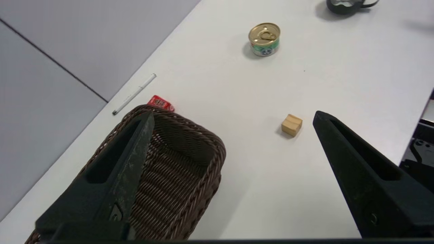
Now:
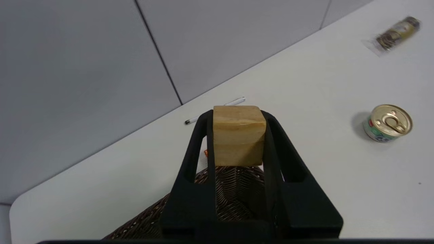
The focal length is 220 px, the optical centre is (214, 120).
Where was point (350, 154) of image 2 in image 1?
[248, 75]
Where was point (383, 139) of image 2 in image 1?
[267, 52]
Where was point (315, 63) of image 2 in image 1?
[205, 23]
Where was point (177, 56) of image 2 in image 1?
[72, 56]
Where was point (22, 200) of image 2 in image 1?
out of view
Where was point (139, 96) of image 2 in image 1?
[58, 103]
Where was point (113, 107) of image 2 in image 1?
[37, 121]
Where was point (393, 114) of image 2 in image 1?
[265, 29]
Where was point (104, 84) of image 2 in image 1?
[13, 100]
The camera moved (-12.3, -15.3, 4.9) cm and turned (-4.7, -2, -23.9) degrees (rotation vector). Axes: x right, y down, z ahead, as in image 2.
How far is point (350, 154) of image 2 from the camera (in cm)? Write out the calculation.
Same point in image 1: (248, 75)
Lens distortion: small
Corrected for the turn = (248, 75) rotated by (4.7, 2, 23.9) degrees = (276, 76)
Parallax in y = 76 - 154 = -78 px
Pixels from centre = 76 - 120 = -44 px
Depth = (focal length × move down - pixels from centre × move ahead) / parallax = (220 × (-15.3) - (-44) × 4.9) / (-78) = (-3366 - (-215.6)) / (-78) = -3150.4 / (-78) = 40.4 cm
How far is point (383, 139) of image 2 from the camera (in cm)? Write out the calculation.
Same point in image 1: (267, 52)
Lens distortion: small
Corrected for the turn = (267, 52) rotated by (4.7, 2, 23.9) degrees = (304, 62)
Parallax in x = 304 - 383 = -79 px
Pixels from centre = 304 - 214 = 90 px
Depth = (focal length × move right - pixels from centre × move ahead) / parallax = (220 × (-12.3) - 90 × 4.9) / (-79) = (-2706 - 441) / (-79) = -3147 / (-79) = 39.8 cm
